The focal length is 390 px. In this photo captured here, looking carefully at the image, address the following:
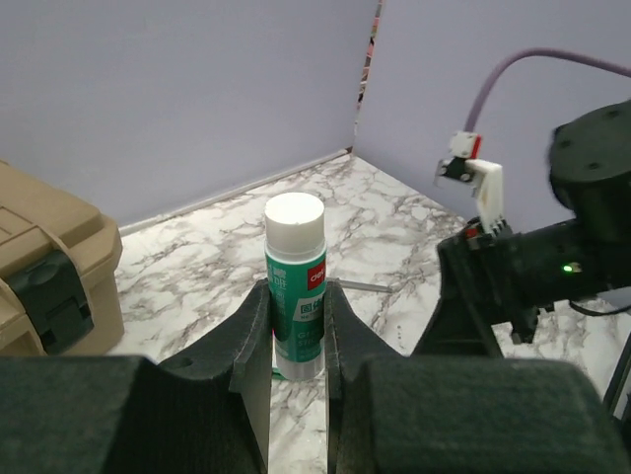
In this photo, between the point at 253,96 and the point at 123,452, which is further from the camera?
the point at 253,96

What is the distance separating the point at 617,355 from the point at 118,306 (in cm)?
75.8

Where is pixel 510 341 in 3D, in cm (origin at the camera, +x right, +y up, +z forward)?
(30.6, -15.9, 61.3)

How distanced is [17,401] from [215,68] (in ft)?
2.357

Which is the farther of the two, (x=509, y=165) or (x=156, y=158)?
(x=509, y=165)

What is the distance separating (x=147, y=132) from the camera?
0.634m

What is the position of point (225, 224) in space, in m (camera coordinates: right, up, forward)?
(-0.177, 0.032, 0.731)

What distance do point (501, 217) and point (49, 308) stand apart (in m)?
0.403

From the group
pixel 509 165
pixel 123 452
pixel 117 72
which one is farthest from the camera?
pixel 509 165

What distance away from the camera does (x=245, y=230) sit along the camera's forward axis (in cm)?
72.7

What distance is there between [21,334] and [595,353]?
77.2cm

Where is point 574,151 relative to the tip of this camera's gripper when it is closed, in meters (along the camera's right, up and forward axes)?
(0.155, 0.071, 0.073)

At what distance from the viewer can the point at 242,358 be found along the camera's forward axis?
7.7cm

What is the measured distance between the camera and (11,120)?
19.40 inches

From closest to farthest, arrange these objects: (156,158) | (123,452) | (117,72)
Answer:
(123,452), (117,72), (156,158)

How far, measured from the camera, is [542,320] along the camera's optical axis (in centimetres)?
66.1

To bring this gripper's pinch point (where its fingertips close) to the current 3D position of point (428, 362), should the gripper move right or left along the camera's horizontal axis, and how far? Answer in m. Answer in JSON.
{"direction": "right", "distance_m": 0.016}

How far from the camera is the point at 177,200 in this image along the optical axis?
75.1 cm

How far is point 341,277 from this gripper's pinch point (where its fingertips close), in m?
0.522

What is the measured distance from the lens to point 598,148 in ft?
0.697

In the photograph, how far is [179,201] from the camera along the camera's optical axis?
756mm

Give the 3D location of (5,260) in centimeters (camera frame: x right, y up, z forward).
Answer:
(-26.4, -1.5, 32.2)

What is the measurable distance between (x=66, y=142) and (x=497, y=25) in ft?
2.483

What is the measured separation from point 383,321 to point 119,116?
515 millimetres

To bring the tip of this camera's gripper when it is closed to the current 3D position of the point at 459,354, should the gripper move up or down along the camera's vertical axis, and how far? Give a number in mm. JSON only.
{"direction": "down", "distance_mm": 68}

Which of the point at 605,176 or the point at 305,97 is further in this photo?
the point at 305,97

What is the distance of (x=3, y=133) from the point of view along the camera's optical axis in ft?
1.621
